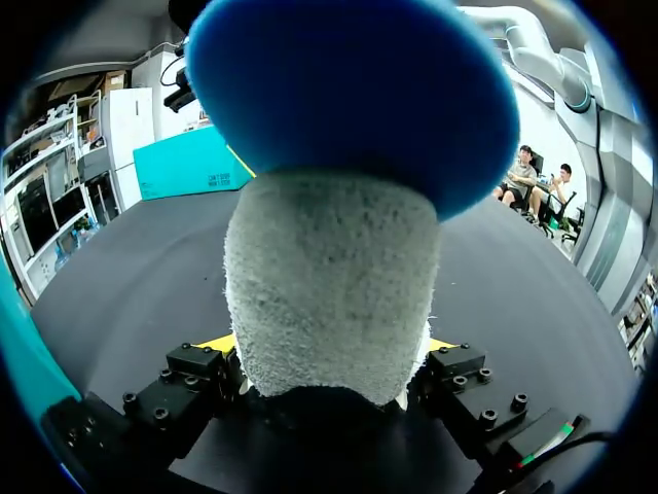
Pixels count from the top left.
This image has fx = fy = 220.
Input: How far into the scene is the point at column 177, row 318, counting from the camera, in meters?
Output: 0.14 m
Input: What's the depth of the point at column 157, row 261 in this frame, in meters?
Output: 0.20 m
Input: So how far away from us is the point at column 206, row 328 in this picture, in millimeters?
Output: 135 mm
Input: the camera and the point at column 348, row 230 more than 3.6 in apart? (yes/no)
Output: no
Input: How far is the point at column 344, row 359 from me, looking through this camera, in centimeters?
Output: 5 cm
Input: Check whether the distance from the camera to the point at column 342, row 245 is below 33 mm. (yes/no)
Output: no
